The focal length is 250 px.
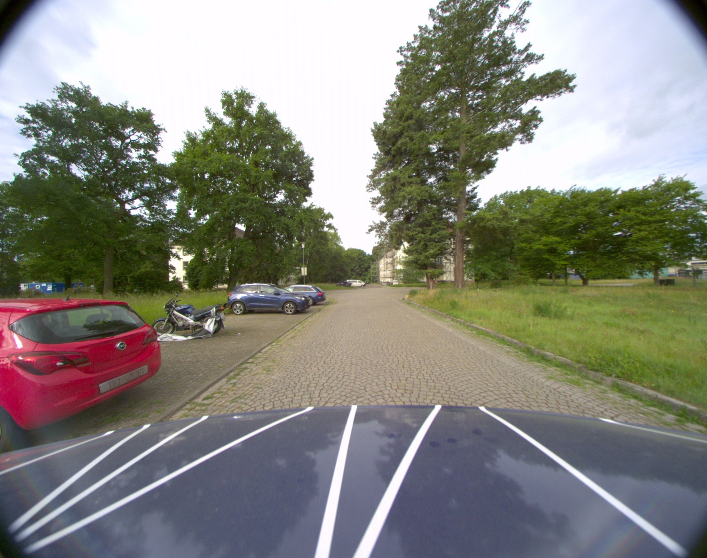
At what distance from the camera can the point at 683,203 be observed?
21.5m

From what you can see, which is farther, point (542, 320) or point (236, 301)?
point (236, 301)

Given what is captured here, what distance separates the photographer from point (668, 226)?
20.7 m

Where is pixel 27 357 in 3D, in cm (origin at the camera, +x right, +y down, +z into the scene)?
(-321, 75, 243)

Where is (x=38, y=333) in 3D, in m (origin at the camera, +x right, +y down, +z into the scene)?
(-3.34, 0.55, 2.62)

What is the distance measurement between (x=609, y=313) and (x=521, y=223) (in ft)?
42.6

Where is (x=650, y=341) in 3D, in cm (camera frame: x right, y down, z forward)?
(658, 133, 552)

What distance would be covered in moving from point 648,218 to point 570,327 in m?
25.6

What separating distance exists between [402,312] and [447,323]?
3.24m

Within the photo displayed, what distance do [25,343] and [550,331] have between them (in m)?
9.71

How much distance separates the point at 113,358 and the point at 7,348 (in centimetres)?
82

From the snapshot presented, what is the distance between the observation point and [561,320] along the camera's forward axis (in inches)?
301

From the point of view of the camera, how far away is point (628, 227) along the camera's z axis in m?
22.0

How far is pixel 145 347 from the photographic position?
11.8 ft

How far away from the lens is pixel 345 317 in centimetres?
1176

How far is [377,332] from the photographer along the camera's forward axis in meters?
7.96

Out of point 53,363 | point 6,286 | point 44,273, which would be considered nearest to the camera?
point 53,363

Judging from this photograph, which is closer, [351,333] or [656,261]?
[351,333]

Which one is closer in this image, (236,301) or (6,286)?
(236,301)

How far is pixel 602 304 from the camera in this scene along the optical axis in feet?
38.2

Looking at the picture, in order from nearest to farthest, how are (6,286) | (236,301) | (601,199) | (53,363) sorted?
(53,363) < (236,301) < (601,199) < (6,286)

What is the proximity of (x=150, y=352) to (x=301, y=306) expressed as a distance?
28.8 ft

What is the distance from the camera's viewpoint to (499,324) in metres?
7.83
